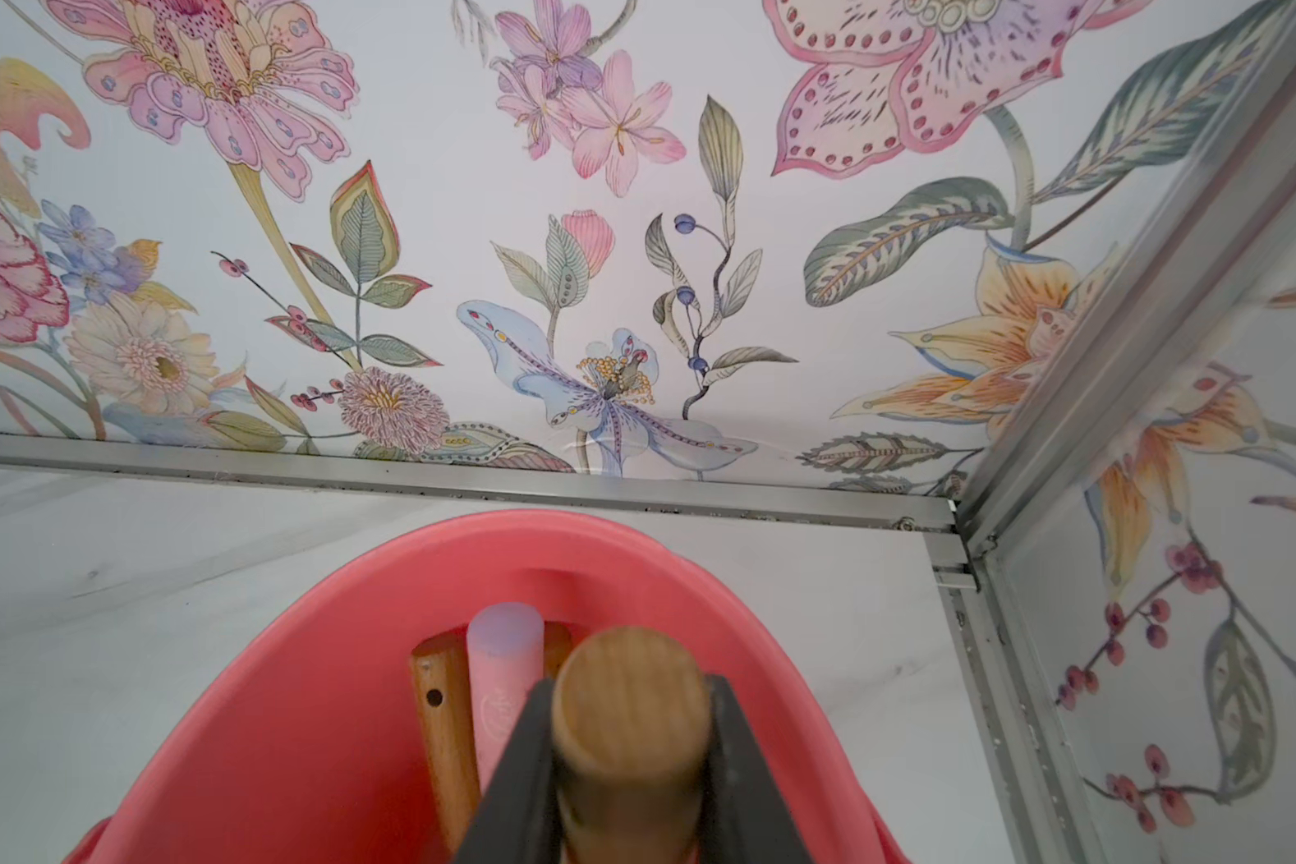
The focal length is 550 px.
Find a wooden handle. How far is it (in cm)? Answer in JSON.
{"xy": [629, 714], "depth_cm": 7.3}
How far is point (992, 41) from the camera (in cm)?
23.2
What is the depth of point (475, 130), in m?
0.290
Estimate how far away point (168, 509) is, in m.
0.437
